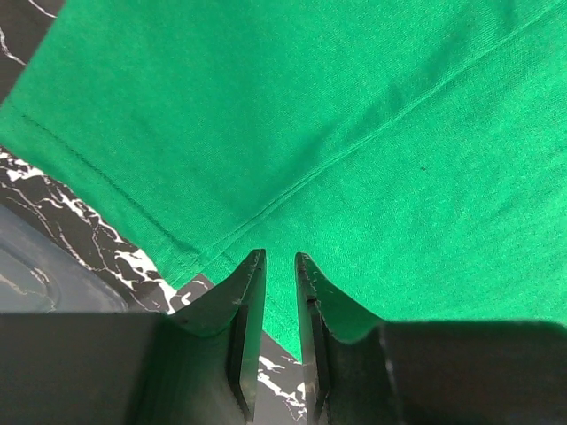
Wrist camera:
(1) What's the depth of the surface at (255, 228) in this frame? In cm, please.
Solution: 17.7 centimetres
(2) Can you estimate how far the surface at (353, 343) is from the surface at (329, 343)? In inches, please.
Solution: 0.6 inches
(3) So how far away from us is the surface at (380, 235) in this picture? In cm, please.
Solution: 17.2 centimetres
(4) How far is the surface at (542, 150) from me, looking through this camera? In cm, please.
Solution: 14.2 centimetres
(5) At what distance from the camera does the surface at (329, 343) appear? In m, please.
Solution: 0.057 metres
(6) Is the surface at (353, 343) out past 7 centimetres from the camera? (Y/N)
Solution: N
